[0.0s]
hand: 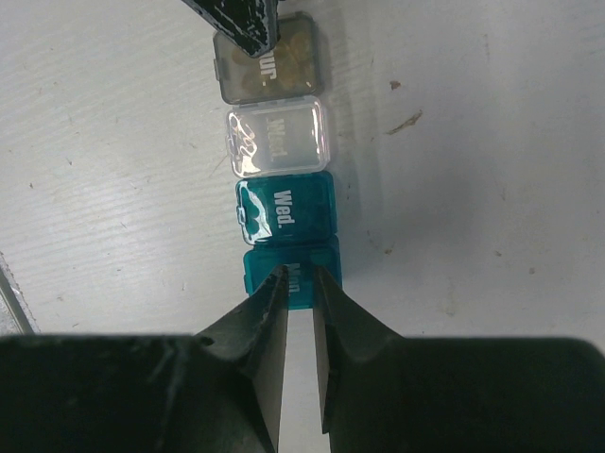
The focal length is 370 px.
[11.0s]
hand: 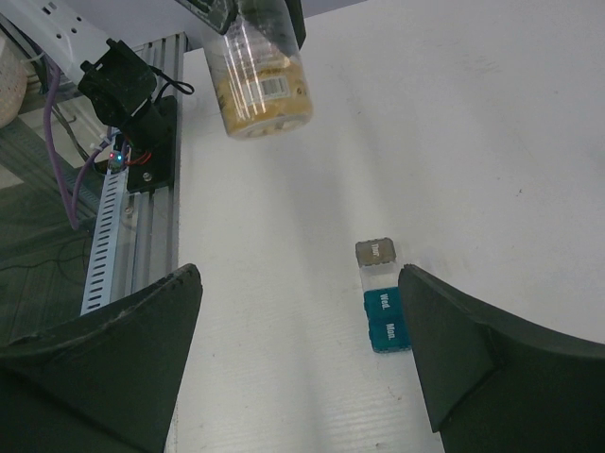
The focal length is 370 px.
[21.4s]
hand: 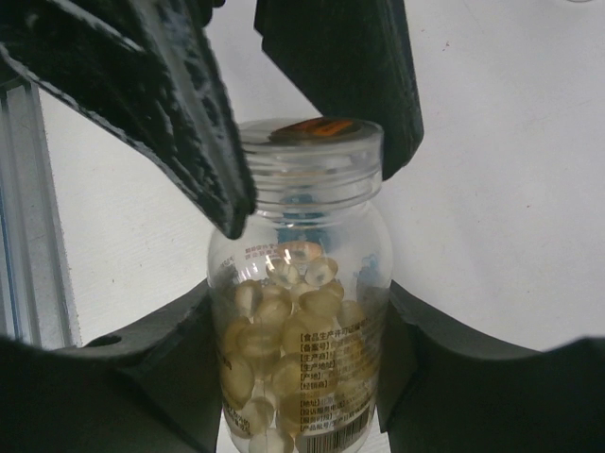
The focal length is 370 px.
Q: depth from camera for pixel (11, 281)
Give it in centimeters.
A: ~34.7 centimeters
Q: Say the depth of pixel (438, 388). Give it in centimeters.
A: ~6.8 centimeters
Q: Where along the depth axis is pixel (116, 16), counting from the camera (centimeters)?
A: ~6.7 centimeters
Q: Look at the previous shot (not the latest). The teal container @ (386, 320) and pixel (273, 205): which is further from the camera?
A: Pixel (273, 205)
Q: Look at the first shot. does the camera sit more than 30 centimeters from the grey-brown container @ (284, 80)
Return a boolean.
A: False
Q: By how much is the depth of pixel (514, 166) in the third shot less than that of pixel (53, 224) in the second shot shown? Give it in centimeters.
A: 60.1 centimeters
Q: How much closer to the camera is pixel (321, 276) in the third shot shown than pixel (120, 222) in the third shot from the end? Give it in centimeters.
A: 10.9 centimeters
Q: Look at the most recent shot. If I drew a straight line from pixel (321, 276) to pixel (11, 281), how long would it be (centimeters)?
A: ~39.0 centimeters
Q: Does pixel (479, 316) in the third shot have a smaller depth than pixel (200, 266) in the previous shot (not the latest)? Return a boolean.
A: True
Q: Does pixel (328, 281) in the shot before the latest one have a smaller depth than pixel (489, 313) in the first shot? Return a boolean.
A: False
